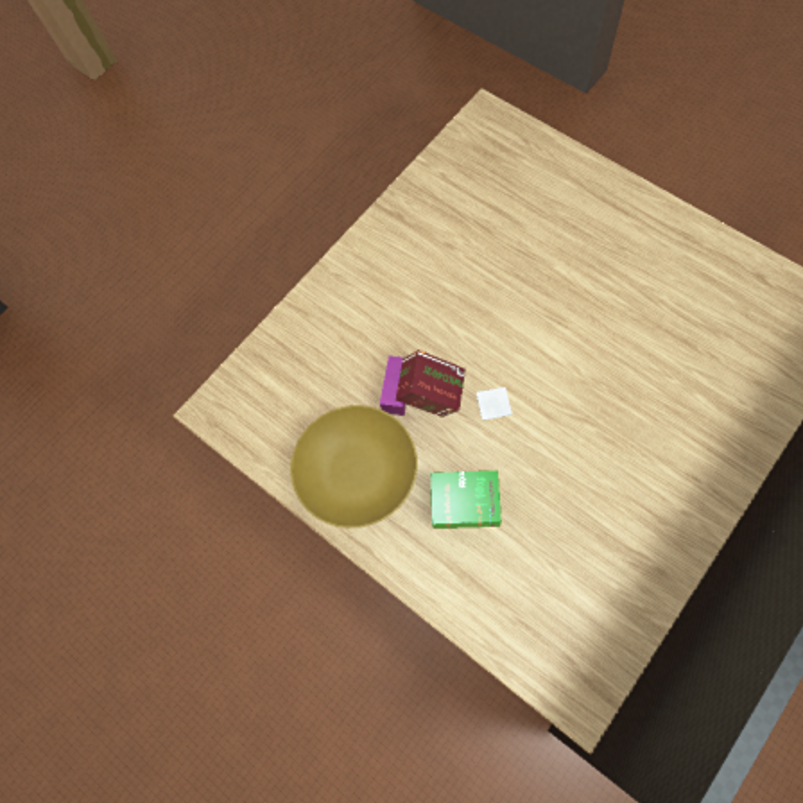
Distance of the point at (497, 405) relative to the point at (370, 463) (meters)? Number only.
0.213
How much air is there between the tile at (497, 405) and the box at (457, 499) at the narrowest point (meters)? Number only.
0.089
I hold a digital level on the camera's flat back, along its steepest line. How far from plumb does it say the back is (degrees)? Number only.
68
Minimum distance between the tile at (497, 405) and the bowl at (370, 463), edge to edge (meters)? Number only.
0.118
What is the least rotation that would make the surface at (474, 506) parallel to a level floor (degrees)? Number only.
0
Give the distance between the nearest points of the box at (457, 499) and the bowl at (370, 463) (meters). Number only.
0.019
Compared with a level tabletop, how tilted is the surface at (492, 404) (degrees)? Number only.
0
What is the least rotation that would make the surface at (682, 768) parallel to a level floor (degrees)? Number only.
90
